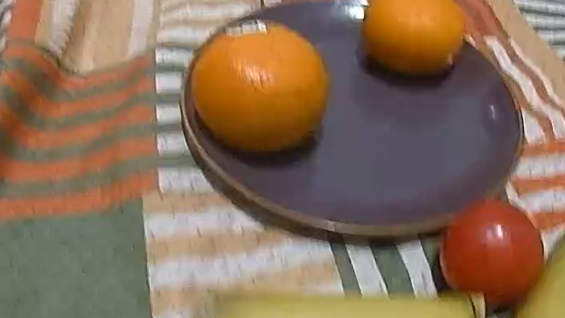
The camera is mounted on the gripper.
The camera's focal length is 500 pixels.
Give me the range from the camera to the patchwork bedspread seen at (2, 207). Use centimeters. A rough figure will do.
22 cm.
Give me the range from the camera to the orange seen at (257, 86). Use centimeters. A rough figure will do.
22 cm.
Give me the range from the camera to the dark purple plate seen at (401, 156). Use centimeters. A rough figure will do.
26 cm.
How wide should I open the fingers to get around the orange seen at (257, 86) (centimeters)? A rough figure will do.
7 cm.
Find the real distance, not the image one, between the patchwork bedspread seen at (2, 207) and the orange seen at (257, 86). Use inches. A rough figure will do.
6 in.
